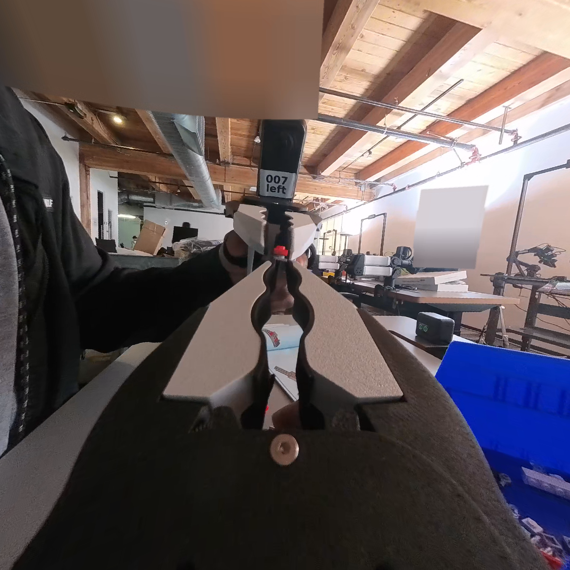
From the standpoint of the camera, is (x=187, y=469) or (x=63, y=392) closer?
(x=187, y=469)

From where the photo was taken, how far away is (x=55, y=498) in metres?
0.171

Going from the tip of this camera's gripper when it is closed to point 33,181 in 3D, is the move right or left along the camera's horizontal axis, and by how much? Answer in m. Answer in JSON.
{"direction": "left", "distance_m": 0.258}

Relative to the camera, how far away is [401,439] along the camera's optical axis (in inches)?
2.21

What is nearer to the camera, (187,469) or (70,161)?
(187,469)

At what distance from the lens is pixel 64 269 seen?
28.9 cm

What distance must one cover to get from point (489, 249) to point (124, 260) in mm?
4704

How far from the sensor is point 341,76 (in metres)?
3.149

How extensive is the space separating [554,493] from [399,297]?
1190 mm

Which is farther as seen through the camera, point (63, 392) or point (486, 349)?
point (63, 392)

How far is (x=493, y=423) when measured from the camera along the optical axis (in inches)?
9.37

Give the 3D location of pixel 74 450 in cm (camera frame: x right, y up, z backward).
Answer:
(-18.5, -14.6, -21.1)

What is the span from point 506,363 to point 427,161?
5647 millimetres

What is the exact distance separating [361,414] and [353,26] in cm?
326.1

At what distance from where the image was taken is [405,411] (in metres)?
0.062

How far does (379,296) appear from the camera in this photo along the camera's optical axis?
147.2 cm

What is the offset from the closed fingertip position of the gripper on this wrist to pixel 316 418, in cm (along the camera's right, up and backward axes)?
(2.9, -13.4, -6.1)

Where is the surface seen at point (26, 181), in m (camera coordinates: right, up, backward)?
(-0.256, 0.103, -0.238)

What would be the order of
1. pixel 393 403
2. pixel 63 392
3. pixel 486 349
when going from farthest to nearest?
pixel 63 392 > pixel 486 349 > pixel 393 403

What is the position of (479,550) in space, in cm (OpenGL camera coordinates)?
(3.2, -4.3, -3.9)

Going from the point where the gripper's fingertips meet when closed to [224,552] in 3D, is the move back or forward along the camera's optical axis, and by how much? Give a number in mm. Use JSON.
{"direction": "back", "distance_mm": 115}

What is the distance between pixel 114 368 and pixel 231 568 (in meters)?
0.397

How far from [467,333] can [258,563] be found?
4.850m

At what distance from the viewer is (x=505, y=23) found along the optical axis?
1.771m

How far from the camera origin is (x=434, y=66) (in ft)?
8.656

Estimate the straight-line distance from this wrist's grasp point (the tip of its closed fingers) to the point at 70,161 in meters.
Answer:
6.438

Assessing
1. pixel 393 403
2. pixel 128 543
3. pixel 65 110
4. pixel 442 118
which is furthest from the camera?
pixel 65 110
